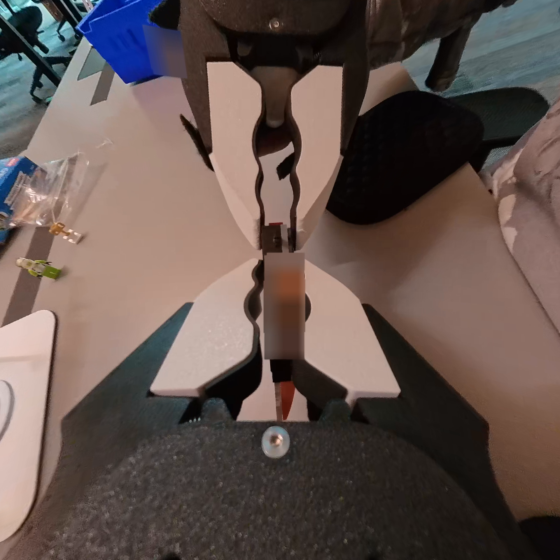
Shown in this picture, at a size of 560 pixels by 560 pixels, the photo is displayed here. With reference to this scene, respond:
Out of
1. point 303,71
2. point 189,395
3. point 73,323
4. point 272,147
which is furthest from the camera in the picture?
point 73,323

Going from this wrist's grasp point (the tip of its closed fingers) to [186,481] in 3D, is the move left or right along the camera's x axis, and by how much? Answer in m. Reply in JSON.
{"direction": "left", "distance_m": 0.016}

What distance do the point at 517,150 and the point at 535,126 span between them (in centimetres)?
2.1

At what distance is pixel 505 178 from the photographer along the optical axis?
0.222 metres

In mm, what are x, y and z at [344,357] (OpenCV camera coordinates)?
(20, 24, 72)

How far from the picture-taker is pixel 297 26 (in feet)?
0.360

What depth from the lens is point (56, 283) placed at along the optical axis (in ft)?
1.077

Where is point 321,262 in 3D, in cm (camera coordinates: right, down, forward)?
(4.3, -1.8, 24.6)

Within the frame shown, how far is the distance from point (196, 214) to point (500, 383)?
35.2cm

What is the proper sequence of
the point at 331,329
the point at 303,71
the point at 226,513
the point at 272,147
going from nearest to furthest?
the point at 226,513, the point at 331,329, the point at 303,71, the point at 272,147

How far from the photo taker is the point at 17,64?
3148mm

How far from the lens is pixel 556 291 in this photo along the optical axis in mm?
171

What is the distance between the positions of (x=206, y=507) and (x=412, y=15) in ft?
1.070

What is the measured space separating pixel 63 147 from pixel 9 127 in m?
3.274

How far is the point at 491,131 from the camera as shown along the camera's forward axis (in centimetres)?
30.4

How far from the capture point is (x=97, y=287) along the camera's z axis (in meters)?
0.307

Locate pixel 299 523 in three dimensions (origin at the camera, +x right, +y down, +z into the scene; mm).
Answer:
(3, 40, 39)

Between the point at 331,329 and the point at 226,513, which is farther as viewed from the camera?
the point at 331,329

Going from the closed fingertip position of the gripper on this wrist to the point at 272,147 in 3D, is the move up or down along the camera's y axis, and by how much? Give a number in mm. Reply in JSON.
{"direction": "up", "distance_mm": 92}

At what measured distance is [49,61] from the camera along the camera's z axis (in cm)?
244.2

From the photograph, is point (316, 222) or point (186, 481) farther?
point (316, 222)

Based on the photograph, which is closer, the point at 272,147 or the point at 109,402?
the point at 109,402

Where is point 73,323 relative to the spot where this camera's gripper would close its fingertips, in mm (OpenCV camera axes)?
(-256, 63, 149)

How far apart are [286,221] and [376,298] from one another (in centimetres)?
13.2

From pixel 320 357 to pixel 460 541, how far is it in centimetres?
4.2

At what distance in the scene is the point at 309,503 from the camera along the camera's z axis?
4.1cm

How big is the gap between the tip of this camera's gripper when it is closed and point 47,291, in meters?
0.370
